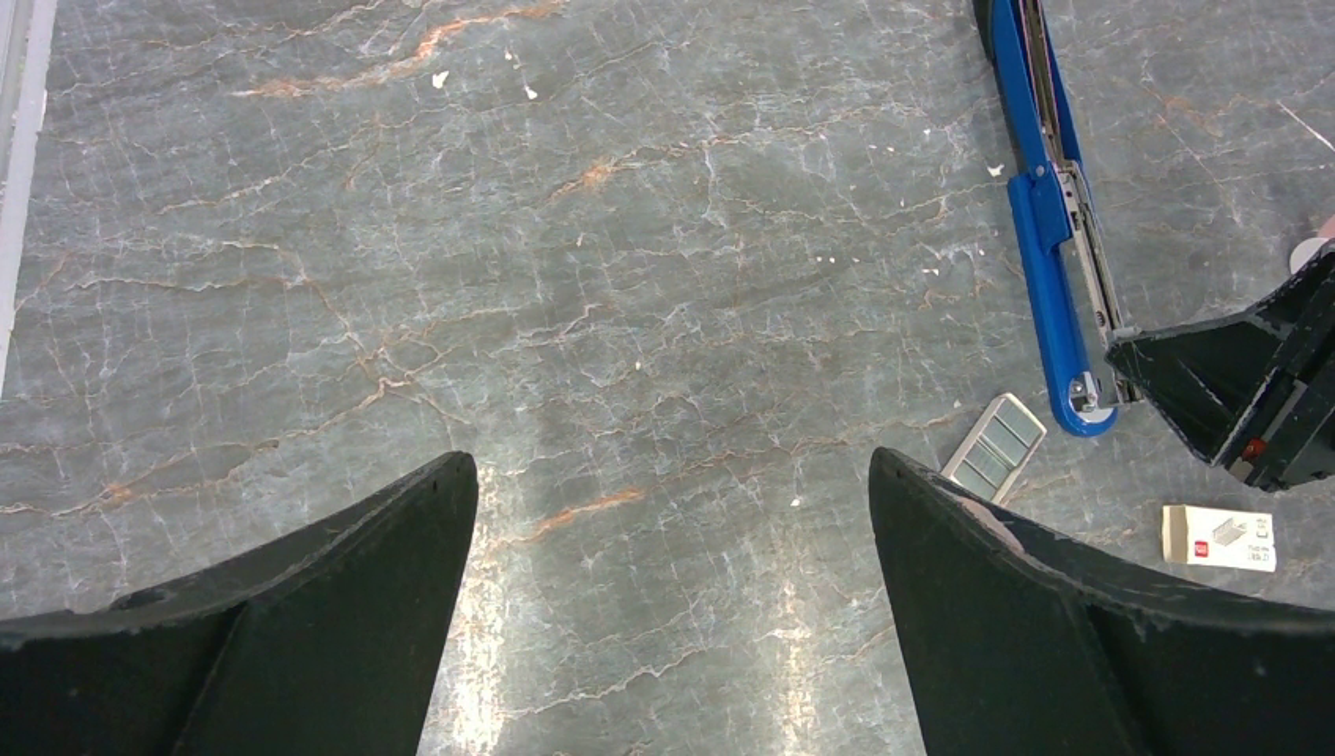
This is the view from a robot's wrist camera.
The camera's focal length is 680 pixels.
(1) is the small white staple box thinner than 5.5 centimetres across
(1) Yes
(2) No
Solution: 1
